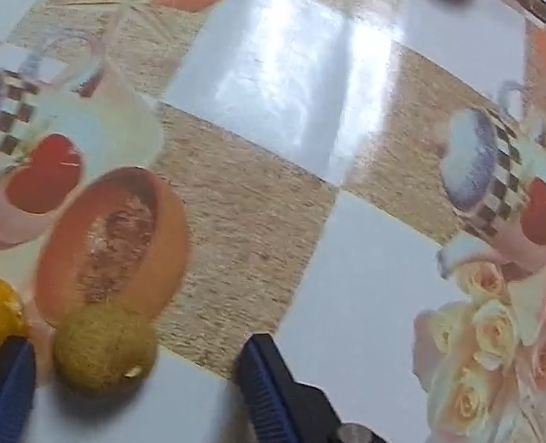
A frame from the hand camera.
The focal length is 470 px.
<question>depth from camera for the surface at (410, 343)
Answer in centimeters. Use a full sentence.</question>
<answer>The z-distance from the camera to the surface at (410, 343) is 13.7 centimeters.</answer>
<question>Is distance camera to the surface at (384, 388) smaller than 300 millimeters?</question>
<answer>Yes.</answer>
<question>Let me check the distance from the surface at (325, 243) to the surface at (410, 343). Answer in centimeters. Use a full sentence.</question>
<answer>The straight-line distance between the surface at (325, 243) and the surface at (410, 343) is 4.1 centimeters.</answer>
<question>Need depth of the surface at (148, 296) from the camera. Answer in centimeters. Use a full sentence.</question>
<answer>In this image, the depth of the surface at (148, 296) is roughly 12.5 centimeters.</answer>
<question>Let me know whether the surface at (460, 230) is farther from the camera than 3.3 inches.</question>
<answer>Yes.</answer>
